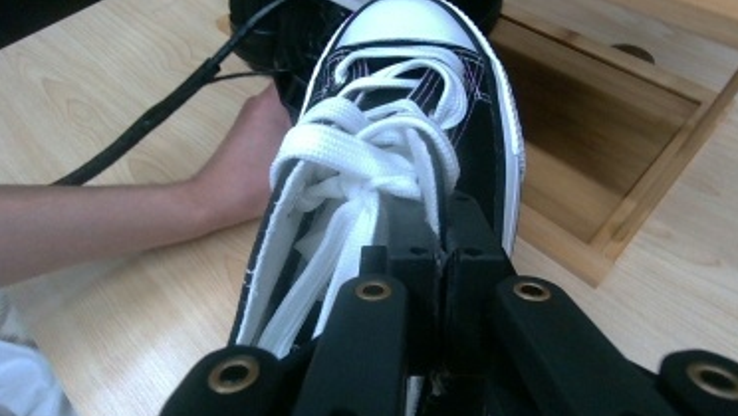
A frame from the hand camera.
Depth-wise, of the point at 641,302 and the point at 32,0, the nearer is the point at 641,302.
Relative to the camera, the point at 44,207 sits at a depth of 10.0 inches.
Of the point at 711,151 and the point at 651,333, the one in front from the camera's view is the point at 651,333.
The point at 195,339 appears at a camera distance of 11.4 inches.
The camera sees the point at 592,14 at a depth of 17.6 inches.
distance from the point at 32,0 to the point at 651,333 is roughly 34.3 inches
